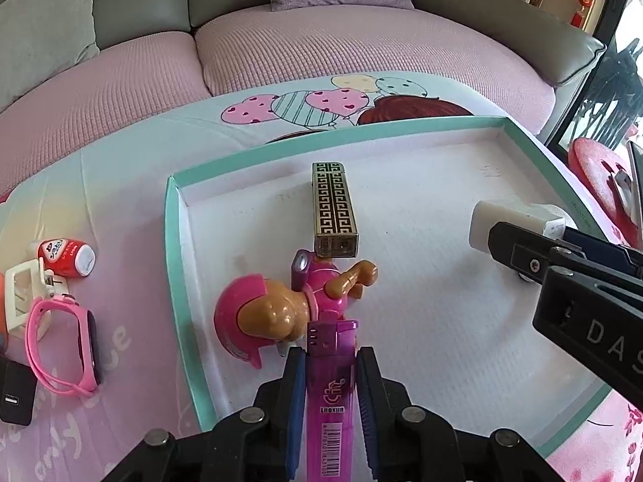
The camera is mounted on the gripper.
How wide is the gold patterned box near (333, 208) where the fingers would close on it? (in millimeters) Roughly 20mm.
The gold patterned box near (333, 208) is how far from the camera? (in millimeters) About 158mm.
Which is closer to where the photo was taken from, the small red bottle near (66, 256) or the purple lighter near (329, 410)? The purple lighter, by the look of it.
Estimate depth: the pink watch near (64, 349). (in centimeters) I'd estimate 14.2cm.
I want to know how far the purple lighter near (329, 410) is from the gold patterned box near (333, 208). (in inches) 3.9in
